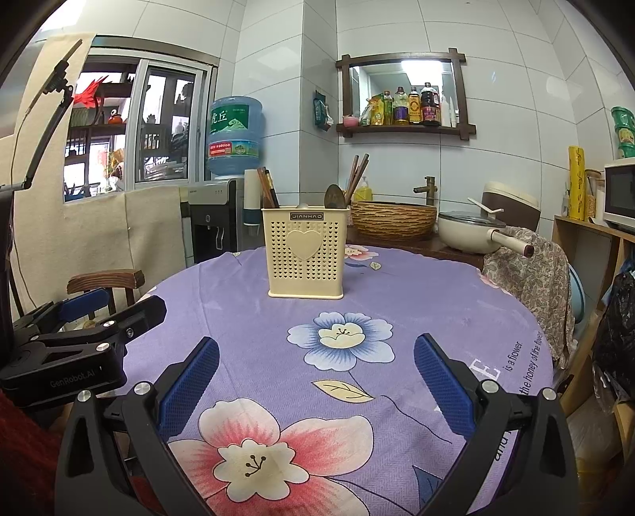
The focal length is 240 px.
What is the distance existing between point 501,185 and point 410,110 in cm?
58.2

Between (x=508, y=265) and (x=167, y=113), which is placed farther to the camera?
(x=167, y=113)

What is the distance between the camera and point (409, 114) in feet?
3.282

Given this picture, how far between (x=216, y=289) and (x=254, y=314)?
0.139 m

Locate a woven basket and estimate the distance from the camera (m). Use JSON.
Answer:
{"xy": [393, 218], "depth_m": 0.870}

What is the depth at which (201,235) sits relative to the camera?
3.608 ft

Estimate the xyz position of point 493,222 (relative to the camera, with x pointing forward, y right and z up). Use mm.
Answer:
(680, 617, 157)

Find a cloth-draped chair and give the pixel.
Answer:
[532,273]

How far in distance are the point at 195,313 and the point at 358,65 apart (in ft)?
5.068

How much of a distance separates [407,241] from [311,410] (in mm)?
834

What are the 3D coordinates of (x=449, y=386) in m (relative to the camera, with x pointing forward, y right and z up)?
(0.073, 0.049, -0.044)

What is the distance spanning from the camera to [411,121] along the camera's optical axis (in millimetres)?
1008

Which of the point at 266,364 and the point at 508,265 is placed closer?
the point at 266,364

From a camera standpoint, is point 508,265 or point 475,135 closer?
point 508,265

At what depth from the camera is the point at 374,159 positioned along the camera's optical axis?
4.078ft

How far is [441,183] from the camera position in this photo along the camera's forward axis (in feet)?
3.601

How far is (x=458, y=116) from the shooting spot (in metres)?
0.911

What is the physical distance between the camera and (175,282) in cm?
47.6

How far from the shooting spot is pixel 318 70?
1006 millimetres
